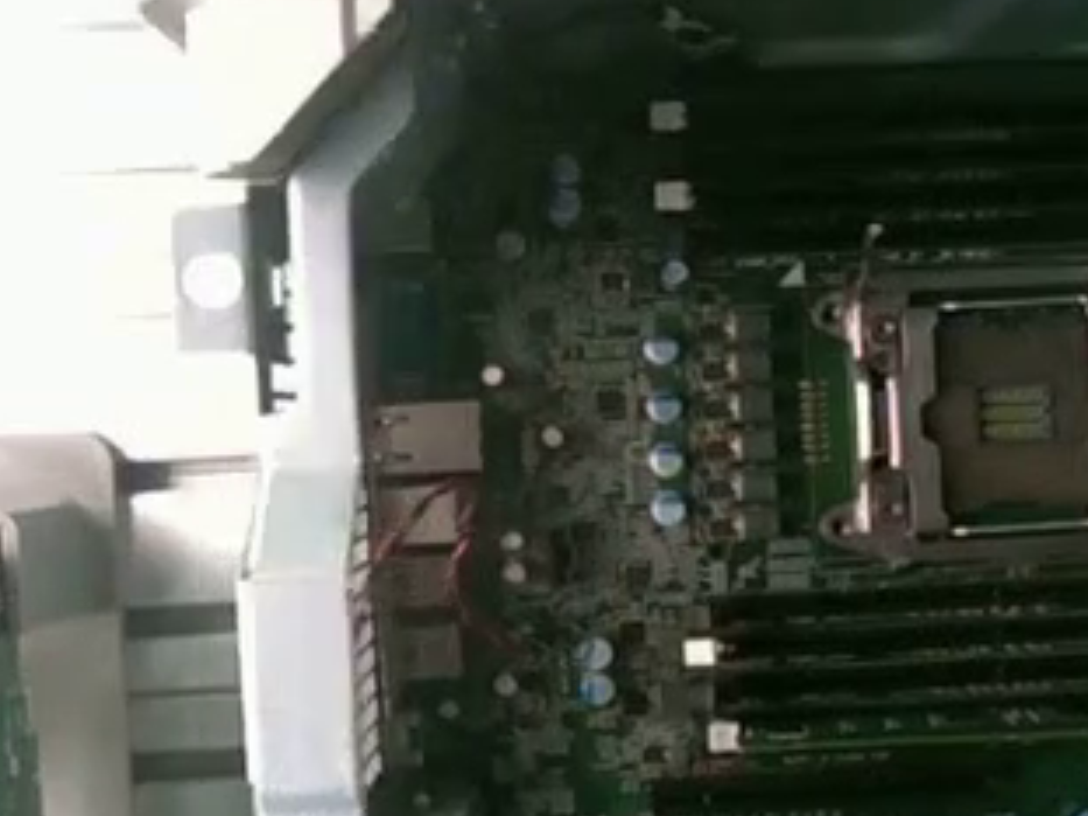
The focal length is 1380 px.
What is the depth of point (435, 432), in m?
0.33
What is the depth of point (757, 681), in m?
0.35
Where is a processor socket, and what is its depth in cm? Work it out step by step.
Location: (1016, 386)
Edge pixels: (1005, 268), (1009, 559)
Apparent span = √((1009 - 1005)² + (559 - 268)²) = 291 px
Physical span ≈ 7.6 cm
Depth = focal length × physical span / apparent span = 1380 × 7.6 / 291 = 36.0 cm
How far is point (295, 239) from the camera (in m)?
0.22
